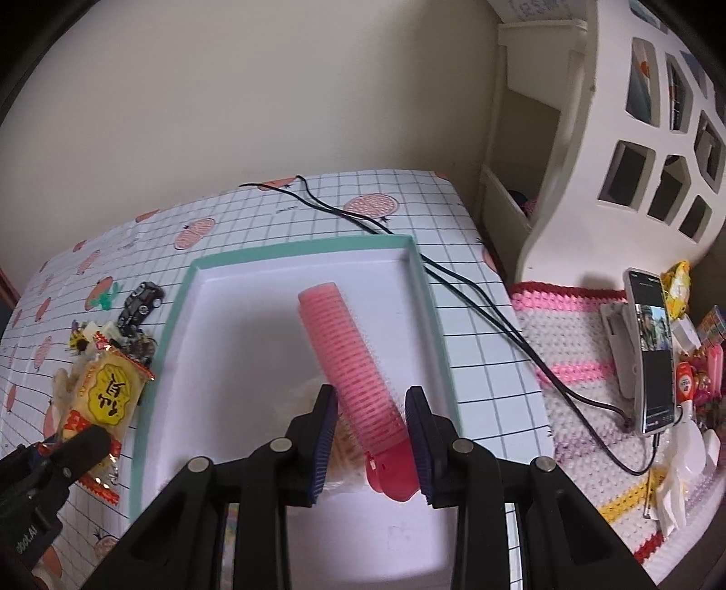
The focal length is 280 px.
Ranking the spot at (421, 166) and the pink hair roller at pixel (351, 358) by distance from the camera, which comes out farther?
The spot at (421, 166) is further.
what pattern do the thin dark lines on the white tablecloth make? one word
Grid
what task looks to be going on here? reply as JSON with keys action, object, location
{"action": "picking up or placing", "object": "pink hair roller", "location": "white tray with green rim"}
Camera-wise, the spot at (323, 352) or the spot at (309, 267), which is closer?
The spot at (323, 352) is closer to the camera.
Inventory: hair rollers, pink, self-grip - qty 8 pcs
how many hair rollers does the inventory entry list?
8 pcs
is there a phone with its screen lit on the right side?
Yes, there's a phone with a lit screen on the right.
